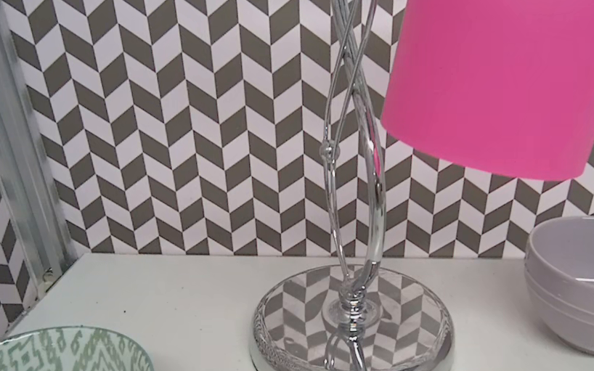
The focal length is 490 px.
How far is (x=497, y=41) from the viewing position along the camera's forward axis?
180mm

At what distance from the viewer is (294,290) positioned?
386mm

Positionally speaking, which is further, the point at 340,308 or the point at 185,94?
the point at 185,94

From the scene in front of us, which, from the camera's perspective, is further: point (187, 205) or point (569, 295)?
point (187, 205)

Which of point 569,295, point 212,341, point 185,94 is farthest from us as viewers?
point 185,94

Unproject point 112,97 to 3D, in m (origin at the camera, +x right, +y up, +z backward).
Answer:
(-0.169, 0.072, -0.458)

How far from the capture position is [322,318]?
35.0cm

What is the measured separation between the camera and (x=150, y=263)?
48.3 cm

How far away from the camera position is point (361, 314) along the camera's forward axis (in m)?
0.349

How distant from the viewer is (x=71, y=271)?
1.556ft

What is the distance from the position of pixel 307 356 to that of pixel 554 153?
19.6 centimetres

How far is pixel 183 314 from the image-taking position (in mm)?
400

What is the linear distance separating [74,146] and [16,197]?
2.84 inches

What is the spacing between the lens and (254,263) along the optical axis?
48.0 centimetres

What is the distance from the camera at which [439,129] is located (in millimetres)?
197

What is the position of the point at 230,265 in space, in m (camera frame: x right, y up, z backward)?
(-0.065, -0.077, -0.476)

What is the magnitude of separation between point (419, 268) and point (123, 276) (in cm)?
28.6

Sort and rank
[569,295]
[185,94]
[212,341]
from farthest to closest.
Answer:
[185,94]
[212,341]
[569,295]

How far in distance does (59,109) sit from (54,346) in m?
0.238

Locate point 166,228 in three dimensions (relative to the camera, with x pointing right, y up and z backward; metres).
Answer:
(-0.133, -0.044, -0.496)

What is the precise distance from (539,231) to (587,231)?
5.0 cm

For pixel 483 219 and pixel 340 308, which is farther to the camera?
pixel 483 219

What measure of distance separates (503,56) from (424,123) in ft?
0.116
